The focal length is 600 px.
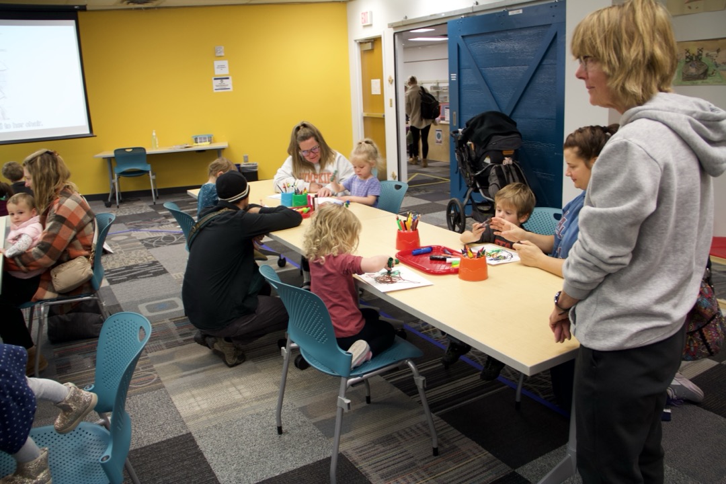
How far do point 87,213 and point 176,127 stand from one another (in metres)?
5.60

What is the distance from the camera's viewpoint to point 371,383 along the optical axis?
3088 mm

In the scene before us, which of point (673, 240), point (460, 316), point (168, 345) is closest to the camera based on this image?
point (673, 240)

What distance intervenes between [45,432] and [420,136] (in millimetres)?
9082

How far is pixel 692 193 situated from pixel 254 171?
26.0 ft

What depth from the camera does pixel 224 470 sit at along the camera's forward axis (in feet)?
7.95

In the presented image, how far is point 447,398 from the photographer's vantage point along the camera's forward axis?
2891 millimetres

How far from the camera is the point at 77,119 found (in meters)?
7.91

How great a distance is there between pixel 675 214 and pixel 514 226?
1.44m

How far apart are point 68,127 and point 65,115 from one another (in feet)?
0.49

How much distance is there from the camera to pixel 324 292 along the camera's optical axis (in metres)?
2.48

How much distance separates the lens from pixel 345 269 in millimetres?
2422

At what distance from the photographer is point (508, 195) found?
297 cm

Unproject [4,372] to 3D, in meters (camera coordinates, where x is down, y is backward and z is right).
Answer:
(0.34, -1.53, -0.92)

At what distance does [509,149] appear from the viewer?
5.46 m

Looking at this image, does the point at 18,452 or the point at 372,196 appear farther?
the point at 372,196

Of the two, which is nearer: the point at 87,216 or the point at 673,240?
the point at 673,240

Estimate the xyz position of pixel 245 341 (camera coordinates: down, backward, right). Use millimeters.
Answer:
(553, -3336, -654)

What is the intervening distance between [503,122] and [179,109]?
5.14 m

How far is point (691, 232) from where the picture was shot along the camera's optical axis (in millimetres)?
1334

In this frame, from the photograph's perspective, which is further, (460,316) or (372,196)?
(372,196)

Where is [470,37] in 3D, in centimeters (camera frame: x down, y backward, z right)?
(-218, -637, 114)

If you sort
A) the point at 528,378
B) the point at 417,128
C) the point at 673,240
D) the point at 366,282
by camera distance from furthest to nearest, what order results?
the point at 417,128
the point at 528,378
the point at 366,282
the point at 673,240
